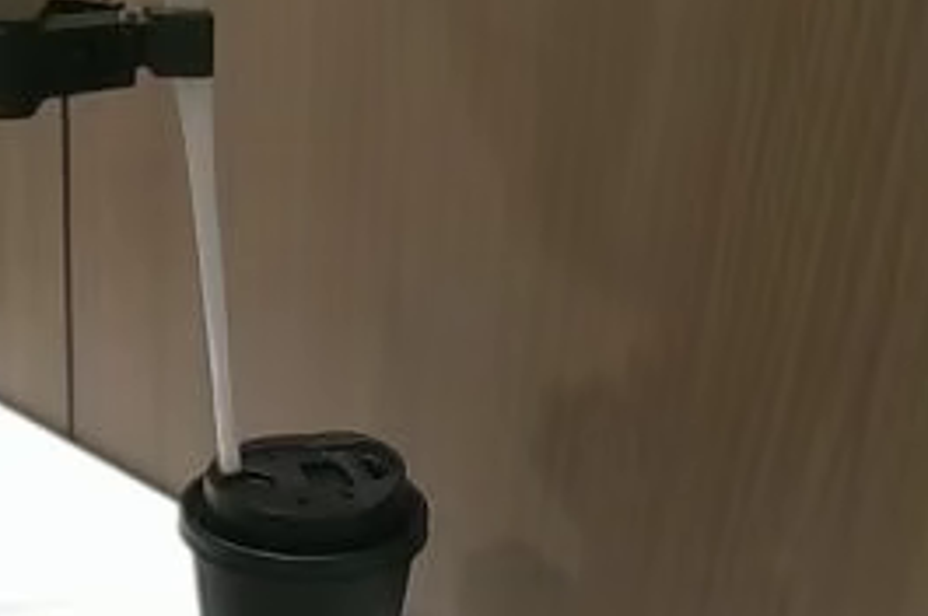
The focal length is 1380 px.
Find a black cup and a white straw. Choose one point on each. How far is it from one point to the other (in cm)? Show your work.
Black cup: at (306, 540), depth: about 46.1 cm
White straw: at (204, 113), depth: about 41.2 cm
Gap across the image: about 13.3 cm
Depth gap = 46.1 - 41.2 = 4.9 cm
Straight-line distance = sqrt(gap across the image^2 + depth gap^2) = sqrt(13.3^2 + 4.9^2) = 14.2 cm
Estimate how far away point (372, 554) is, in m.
0.47
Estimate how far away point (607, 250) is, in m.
0.48
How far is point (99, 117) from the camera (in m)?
0.67
